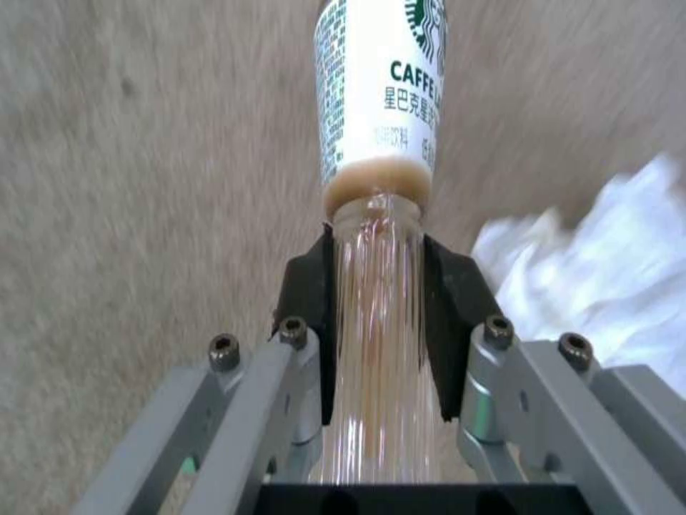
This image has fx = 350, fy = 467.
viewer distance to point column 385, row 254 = 12.0 cm
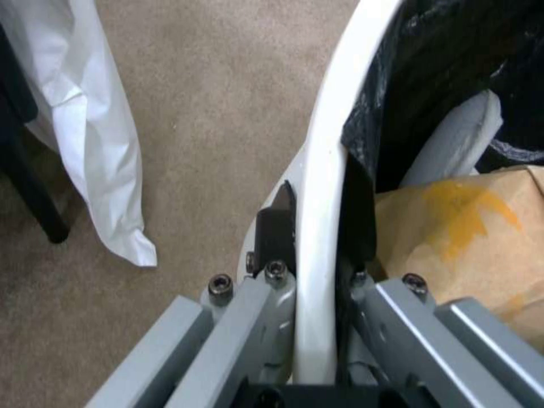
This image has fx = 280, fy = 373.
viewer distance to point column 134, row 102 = 55.2 cm
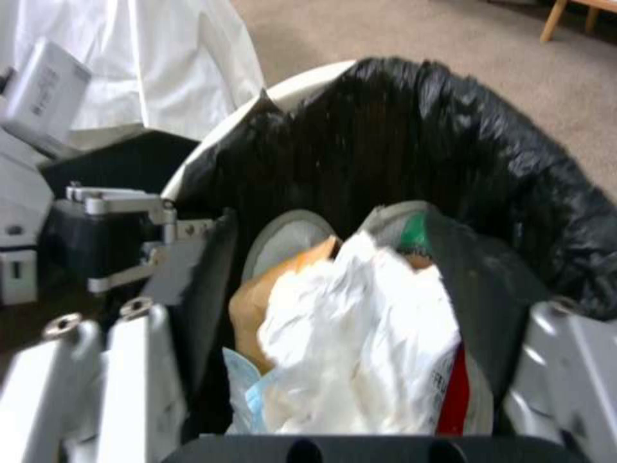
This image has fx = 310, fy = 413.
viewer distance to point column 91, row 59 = 38.7 cm
